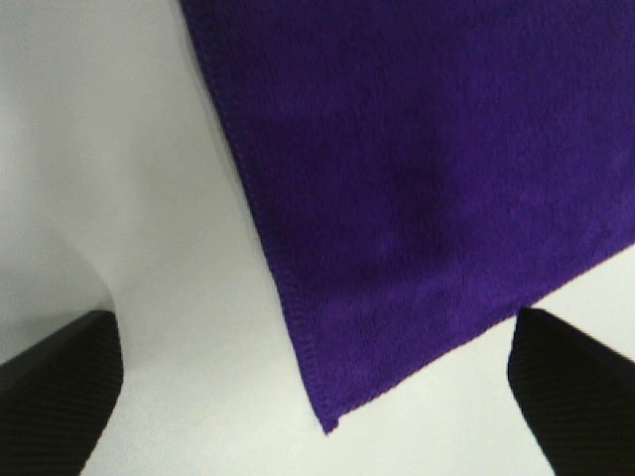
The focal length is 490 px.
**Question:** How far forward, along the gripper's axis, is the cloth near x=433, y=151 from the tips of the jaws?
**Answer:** Approx. 4.0cm

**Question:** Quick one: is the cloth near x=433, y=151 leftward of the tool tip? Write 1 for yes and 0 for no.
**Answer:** 0

